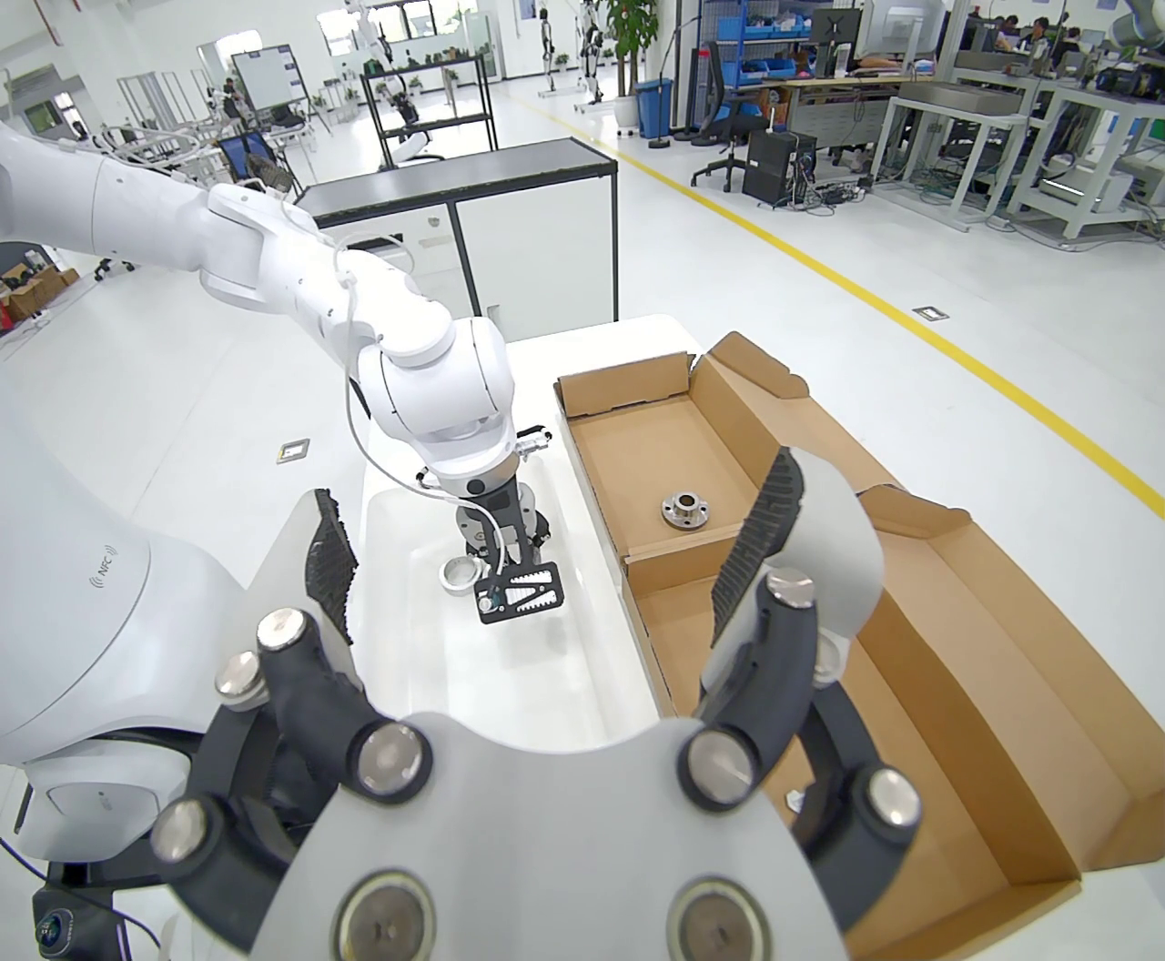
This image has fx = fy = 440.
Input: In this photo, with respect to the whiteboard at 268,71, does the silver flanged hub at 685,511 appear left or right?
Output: right
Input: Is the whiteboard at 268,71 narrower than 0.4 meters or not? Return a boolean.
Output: false
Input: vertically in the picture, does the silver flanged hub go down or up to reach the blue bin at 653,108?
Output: up
